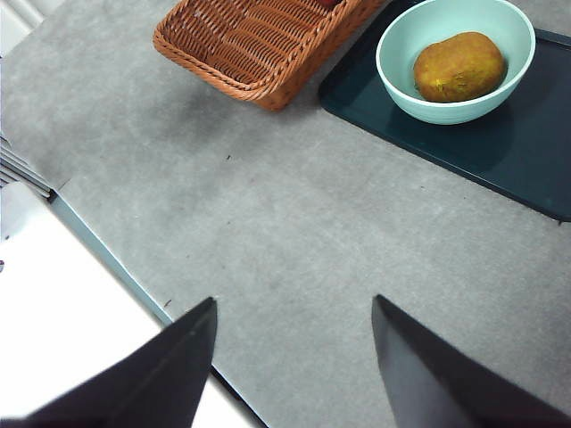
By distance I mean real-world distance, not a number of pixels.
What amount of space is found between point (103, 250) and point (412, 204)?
31.3cm

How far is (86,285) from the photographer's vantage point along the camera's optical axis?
0.41 meters

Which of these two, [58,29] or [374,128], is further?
[58,29]

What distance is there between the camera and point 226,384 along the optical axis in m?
0.33

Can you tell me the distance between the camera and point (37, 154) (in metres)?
0.52

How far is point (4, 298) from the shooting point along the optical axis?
0.43 meters

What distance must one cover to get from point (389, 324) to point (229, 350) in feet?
0.85

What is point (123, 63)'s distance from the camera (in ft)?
1.80

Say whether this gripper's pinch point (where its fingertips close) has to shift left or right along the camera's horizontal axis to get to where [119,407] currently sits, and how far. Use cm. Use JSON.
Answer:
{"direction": "left", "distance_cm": 3.1}

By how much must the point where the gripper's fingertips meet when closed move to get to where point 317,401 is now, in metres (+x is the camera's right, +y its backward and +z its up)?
(0.017, -0.173, -0.109)

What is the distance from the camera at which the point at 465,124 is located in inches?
13.99

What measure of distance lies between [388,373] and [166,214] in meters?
0.35

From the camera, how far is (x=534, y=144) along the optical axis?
1.075 feet

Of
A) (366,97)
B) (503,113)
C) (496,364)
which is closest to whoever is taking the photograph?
(496,364)

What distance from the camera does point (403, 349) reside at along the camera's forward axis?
0.09 m

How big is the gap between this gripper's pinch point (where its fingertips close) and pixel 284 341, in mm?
213

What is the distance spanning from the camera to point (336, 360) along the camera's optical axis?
0.30 metres

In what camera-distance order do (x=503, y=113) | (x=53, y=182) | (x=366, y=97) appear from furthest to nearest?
(x=53, y=182) > (x=366, y=97) > (x=503, y=113)

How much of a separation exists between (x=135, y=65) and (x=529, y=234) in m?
0.50

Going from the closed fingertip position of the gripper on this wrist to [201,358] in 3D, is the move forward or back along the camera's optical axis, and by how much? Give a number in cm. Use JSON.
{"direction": "back", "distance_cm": 1.8}

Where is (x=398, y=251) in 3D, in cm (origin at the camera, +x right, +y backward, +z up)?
(8.6, -32.7, -3.2)

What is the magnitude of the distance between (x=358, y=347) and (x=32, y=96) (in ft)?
1.87

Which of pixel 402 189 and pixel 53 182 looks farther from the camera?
pixel 53 182

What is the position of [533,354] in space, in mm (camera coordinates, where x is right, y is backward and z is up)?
(161, -270, -95)

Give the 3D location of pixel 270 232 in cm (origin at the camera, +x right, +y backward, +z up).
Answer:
(-2.0, -36.9, -1.8)

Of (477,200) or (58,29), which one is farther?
(58,29)

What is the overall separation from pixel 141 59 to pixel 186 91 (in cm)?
11.0
